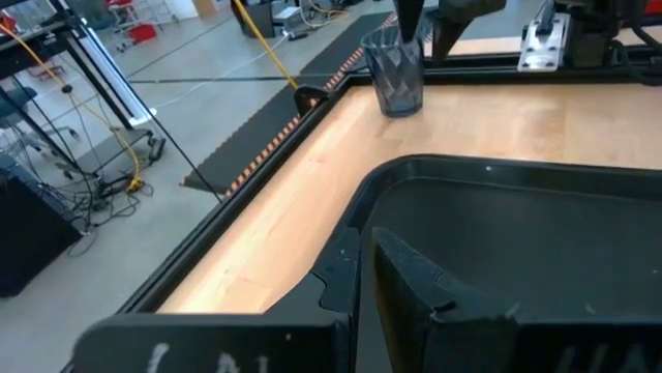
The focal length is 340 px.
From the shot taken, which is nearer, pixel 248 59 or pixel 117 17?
pixel 248 59

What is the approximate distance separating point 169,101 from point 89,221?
185.2cm

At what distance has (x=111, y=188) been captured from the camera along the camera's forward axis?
236.9 cm

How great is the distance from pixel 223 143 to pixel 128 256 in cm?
105.5

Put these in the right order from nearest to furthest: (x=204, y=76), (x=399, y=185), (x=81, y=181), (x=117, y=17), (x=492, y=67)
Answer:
1. (x=399, y=185)
2. (x=492, y=67)
3. (x=81, y=181)
4. (x=204, y=76)
5. (x=117, y=17)

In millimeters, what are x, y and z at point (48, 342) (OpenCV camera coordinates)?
(-1241, 663, 1440)

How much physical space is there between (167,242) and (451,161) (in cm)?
174.3

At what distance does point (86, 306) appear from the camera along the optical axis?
1.553 m

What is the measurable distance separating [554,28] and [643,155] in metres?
0.311

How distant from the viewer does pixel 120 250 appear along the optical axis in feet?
5.947

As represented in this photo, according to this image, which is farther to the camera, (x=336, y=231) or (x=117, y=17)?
(x=117, y=17)

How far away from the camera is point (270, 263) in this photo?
1.195 ft

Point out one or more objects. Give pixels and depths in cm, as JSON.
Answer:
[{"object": "dark cup", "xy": [396, 70], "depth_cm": 46.8}]

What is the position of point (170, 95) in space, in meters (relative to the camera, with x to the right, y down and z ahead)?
(-1.784, -1.023, 3.631)

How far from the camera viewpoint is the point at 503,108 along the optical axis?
1.537ft

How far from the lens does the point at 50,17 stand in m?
2.133

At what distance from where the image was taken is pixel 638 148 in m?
0.353

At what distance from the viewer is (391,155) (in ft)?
1.486
